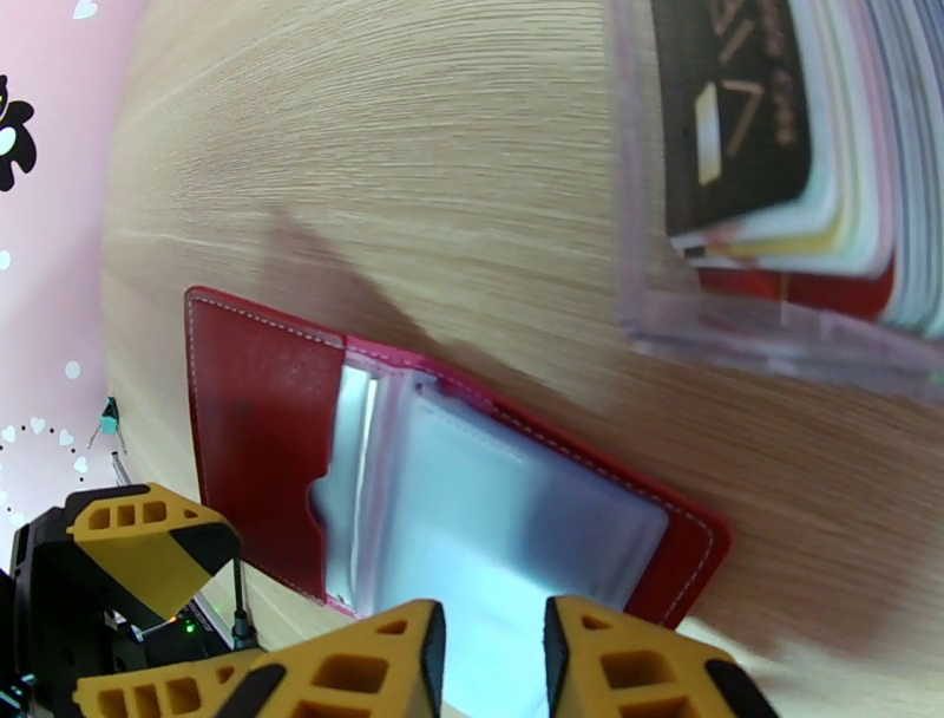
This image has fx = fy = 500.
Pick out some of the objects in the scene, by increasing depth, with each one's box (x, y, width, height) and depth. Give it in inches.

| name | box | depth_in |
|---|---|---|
| clear plastic box | [608, 0, 336, 402] | 3.4 |
| red leather card holder | [185, 287, 547, 340] | 5.1 |

